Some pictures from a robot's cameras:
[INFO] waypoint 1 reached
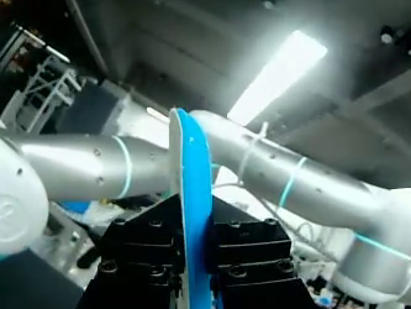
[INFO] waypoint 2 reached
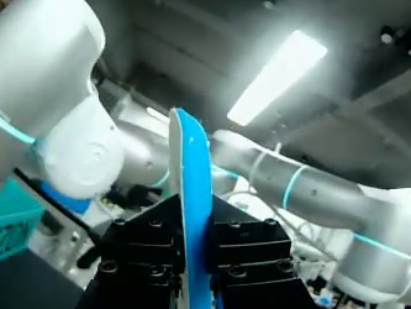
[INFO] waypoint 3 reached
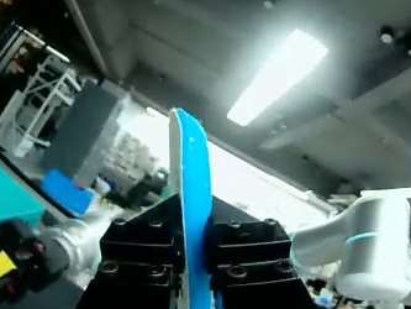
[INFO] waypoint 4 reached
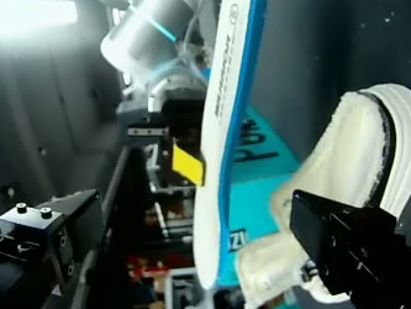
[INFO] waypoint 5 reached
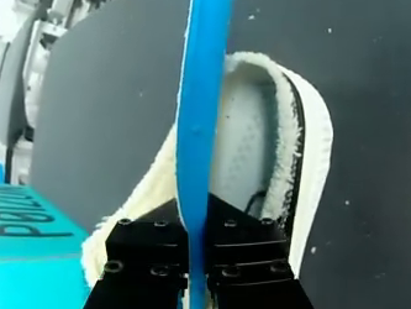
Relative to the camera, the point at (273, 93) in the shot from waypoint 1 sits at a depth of 2.71m.
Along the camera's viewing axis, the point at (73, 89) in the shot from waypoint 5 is 0.39m out.
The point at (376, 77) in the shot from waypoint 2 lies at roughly 2.06m from the camera.
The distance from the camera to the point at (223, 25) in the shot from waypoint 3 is 3.00m.
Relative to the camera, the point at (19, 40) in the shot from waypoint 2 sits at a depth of 0.12m.
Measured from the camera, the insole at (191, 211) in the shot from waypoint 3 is 0.10m away.
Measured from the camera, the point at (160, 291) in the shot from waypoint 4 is 2.55m away.
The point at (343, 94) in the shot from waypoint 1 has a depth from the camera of 2.69m.
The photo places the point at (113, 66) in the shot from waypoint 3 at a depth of 4.93m.
